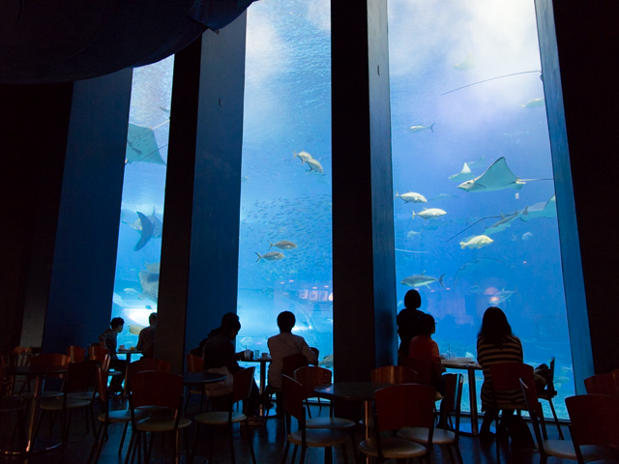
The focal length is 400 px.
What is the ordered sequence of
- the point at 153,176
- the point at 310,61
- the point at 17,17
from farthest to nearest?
the point at 153,176 > the point at 310,61 > the point at 17,17

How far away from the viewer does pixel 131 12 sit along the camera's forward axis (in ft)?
8.34

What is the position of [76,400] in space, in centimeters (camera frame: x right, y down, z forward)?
(-202, 147, 349)

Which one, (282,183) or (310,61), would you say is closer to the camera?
(310,61)

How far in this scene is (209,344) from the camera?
3.76 meters

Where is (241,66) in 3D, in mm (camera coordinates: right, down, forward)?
(-1138, -2764, 6722)

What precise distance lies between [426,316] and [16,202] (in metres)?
6.64

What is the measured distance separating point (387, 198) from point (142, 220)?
24.6 meters

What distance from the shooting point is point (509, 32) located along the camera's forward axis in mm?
27445

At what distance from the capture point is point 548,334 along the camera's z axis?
39.6 meters

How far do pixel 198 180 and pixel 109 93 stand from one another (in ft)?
9.73

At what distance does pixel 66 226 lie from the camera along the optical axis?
6129mm

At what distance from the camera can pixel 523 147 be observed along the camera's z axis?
39.3m

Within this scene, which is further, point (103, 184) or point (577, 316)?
point (103, 184)

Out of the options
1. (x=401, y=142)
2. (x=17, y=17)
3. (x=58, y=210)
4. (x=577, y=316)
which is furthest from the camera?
(x=401, y=142)

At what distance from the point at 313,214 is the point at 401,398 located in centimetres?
2557

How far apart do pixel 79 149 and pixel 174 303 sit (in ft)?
10.5

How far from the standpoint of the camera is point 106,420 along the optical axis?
2.75 m

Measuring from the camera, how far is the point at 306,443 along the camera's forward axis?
2.29 metres

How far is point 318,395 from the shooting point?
255 cm

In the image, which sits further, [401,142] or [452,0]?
[401,142]

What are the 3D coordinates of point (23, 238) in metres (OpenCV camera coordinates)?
(-4.56, 0.10, 6.42)

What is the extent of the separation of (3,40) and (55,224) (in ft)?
13.8
